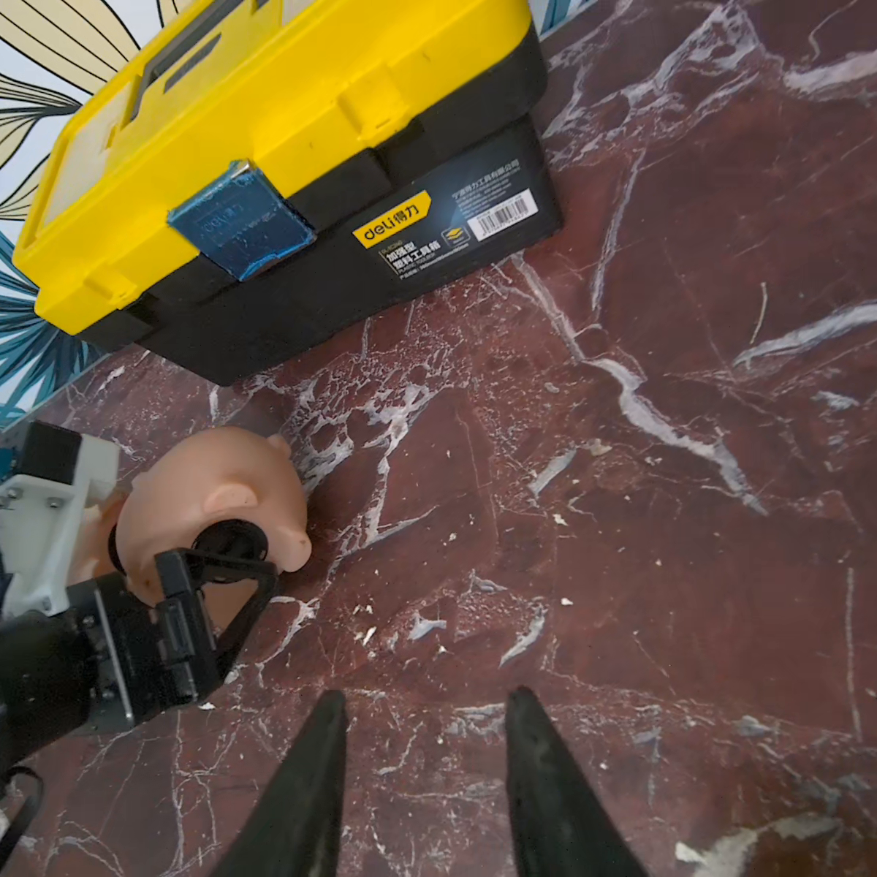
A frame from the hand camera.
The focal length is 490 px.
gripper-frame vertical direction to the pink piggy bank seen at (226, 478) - Down.
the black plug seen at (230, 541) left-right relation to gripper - Left.
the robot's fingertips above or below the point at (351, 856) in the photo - Above.
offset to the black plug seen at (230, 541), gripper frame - 0.114 metres to the left, then 0.094 metres down, then 0.168 metres forward.
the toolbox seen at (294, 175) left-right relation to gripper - Left.
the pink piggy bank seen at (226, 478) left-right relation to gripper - Left.
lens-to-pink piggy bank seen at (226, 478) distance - 0.296 metres.
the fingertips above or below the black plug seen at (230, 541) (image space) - Below.
